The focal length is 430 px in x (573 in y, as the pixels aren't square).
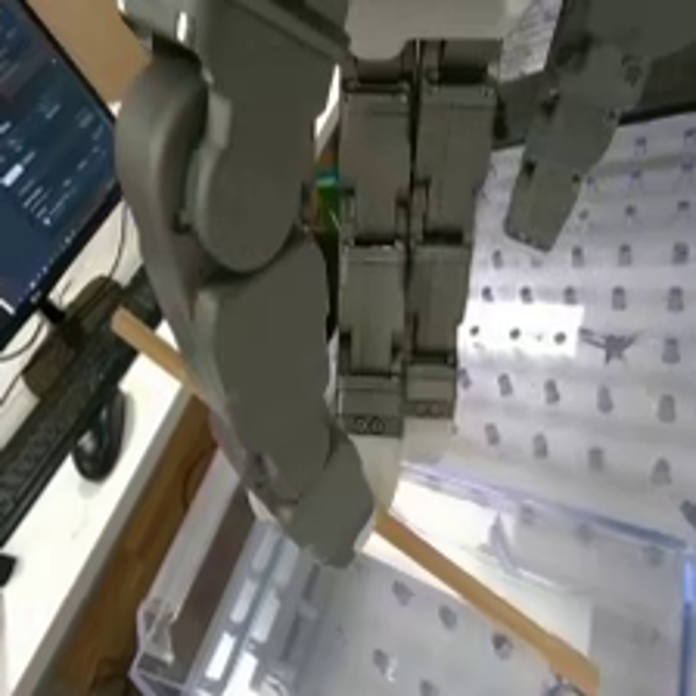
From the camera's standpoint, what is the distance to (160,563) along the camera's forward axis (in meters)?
1.471

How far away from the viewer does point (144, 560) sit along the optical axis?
1512 mm

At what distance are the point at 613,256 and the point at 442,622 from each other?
0.184 meters

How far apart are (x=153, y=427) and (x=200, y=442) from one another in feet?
4.045

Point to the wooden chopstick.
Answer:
(483,598)

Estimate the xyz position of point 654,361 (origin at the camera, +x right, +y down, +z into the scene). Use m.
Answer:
(0.149, 0.006, 0.208)

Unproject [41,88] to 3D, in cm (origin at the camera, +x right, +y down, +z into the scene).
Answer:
(-52.8, -33.1, 71.8)

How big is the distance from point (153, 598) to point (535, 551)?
0.182 m

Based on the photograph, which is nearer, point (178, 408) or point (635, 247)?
point (635, 247)

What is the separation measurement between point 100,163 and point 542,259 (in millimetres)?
798

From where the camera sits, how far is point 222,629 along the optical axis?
0.816ft

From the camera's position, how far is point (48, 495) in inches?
22.11

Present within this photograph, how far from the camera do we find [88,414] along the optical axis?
563 millimetres

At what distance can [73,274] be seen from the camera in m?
0.966

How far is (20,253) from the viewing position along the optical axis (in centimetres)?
71.0

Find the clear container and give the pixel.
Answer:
(153, 626)

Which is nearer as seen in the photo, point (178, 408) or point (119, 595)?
point (178, 408)

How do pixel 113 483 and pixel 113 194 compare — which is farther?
pixel 113 194

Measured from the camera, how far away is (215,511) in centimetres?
22.8
